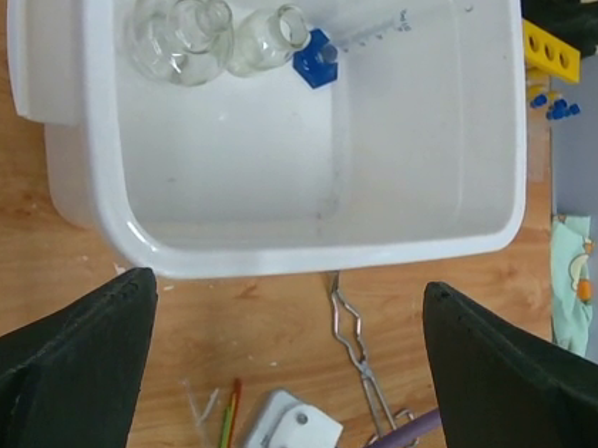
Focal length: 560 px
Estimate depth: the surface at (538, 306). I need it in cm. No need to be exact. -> Roughly 77 cm from the viewpoint.
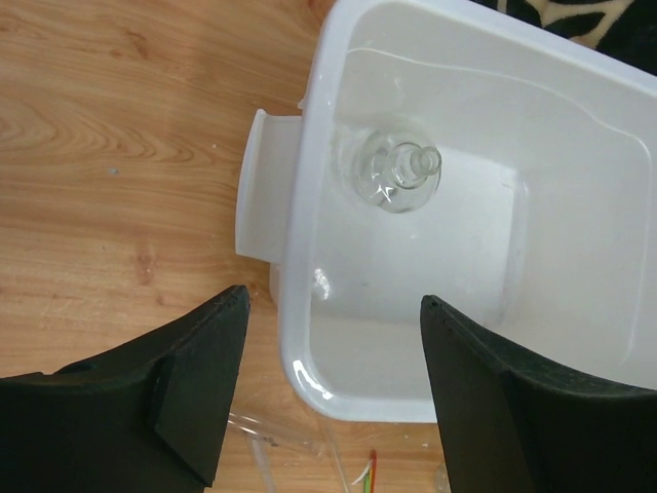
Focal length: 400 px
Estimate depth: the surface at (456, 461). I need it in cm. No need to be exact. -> Roughly 10 cm from the viewpoint.
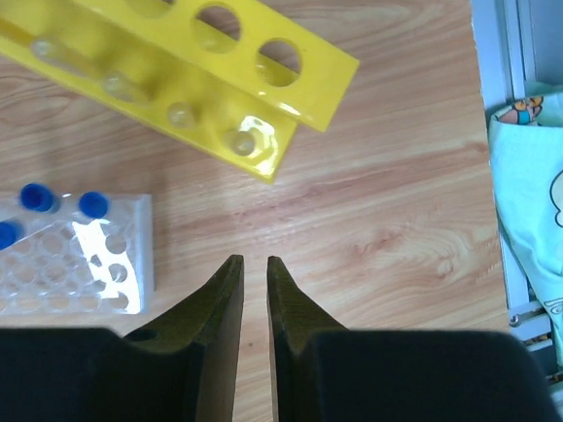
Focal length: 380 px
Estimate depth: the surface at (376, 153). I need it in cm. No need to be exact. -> Roughly 29 cm from the viewpoint.
